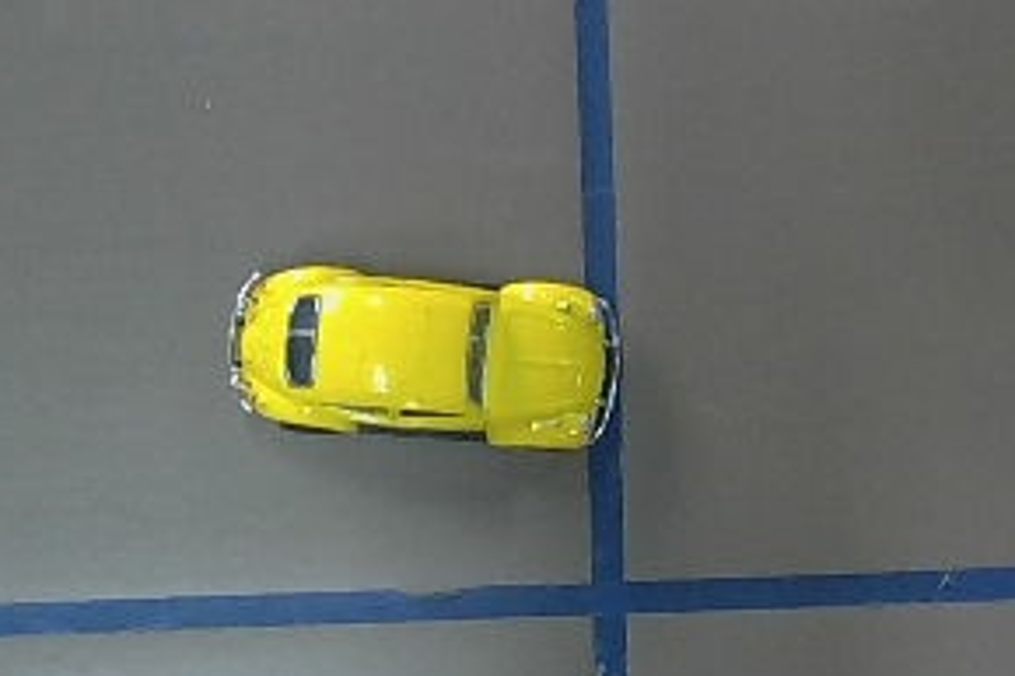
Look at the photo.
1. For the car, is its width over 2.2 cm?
yes
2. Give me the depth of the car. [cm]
roughly 45.2 cm
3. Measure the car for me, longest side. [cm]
roughly 11.2 cm
